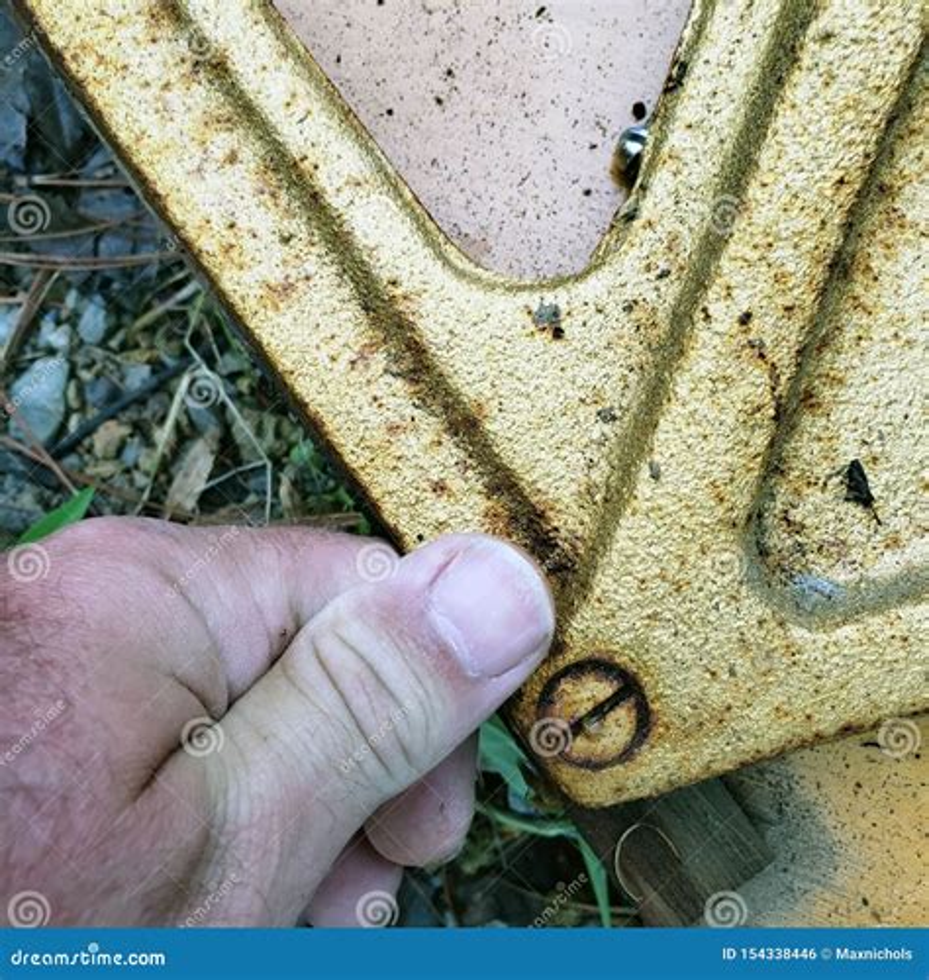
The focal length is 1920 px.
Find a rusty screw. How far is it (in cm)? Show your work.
Position in the image: (590, 716)
Edge pixels: (530, 737), (643, 696)
Apparent size = sqrt((643 - 530)^2 + (737 - 696)^2) = 120 px
Actual size ≈ 1.8 cm
Depth = focal length * actual size / apparent size = 1920 * 1.8 / 120 = 28.8 cm
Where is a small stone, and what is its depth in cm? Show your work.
Position in the image: (40, 398)
Edge pixels: (24, 436), (51, 357)
Apparent size = sqrt((51 - 24)^2 + (436 - 357)^2) = 83 px
Actual size ≈ 1.6 cm
Depth = focal length * actual size / apparent size = 1920 * 1.6 / 83 = 37.0 cm
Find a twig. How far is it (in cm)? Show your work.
Position in the image: (116, 408)
Edge pixels: (51, 453), (189, 359)
Apparent size = sqrt((189 - 51)^2 + (453 - 359)^2) = 167 px
Actual size ≈ 3.1 cm
Depth = focal length * actual size / apparent size = 1920 * 3.1 / 167 = 35.6 cm
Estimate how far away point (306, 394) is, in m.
0.288
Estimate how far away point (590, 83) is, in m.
0.310
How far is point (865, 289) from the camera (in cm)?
28.2
